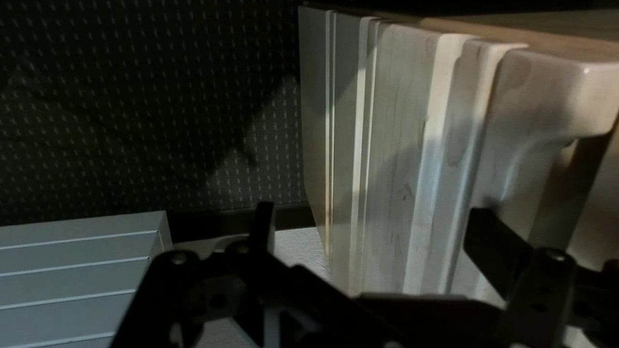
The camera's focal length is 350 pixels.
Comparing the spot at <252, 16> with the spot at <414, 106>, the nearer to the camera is the spot at <414, 106>.
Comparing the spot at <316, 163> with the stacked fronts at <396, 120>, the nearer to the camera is the stacked fronts at <396, 120>.
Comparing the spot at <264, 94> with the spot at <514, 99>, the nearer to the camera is the spot at <514, 99>.
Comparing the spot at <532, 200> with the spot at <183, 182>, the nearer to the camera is the spot at <532, 200>.
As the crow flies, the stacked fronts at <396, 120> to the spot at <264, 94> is 0.617 m.
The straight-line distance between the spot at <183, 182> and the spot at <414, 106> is 0.783 m.
